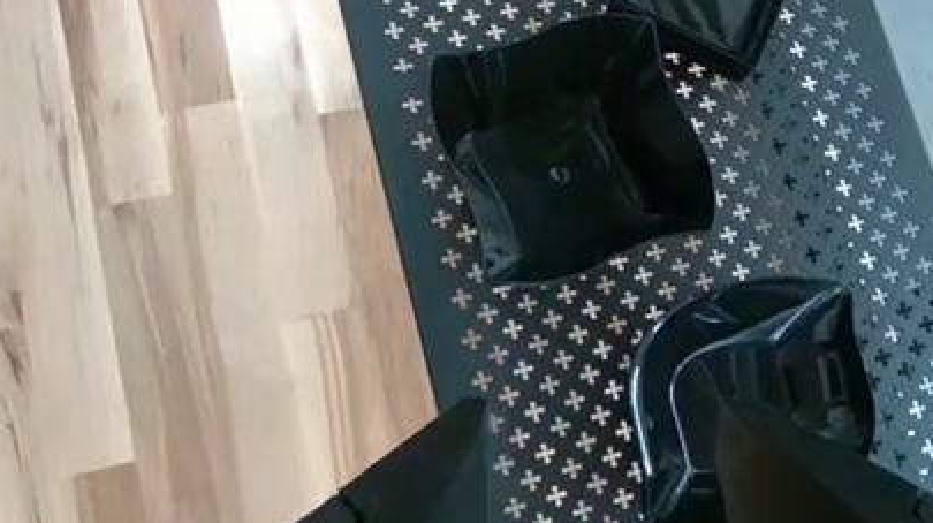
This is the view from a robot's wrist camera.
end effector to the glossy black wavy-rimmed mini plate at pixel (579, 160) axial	7.9 inches
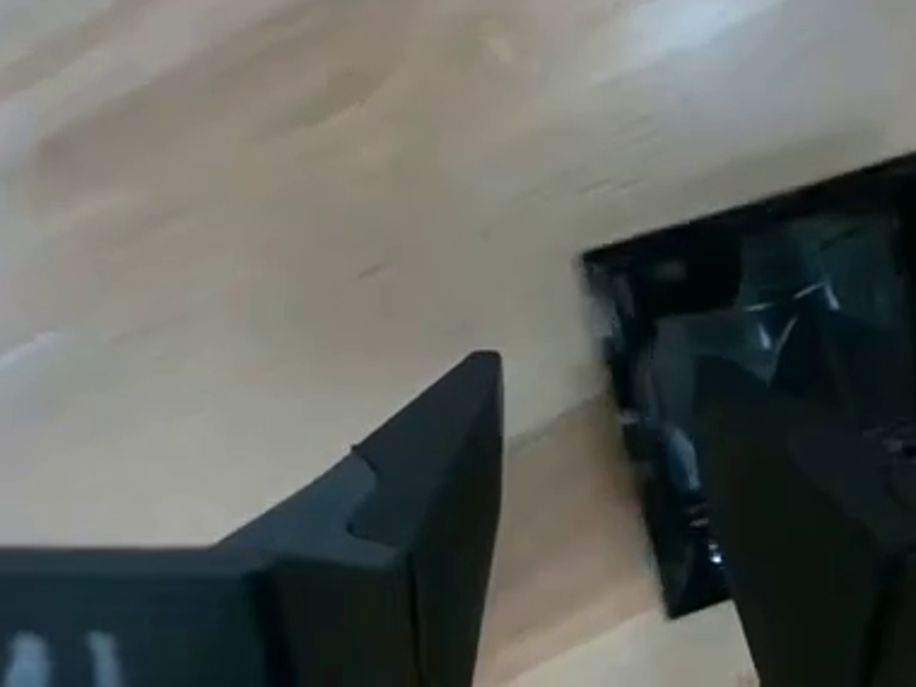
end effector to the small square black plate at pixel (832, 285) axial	0.5 inches
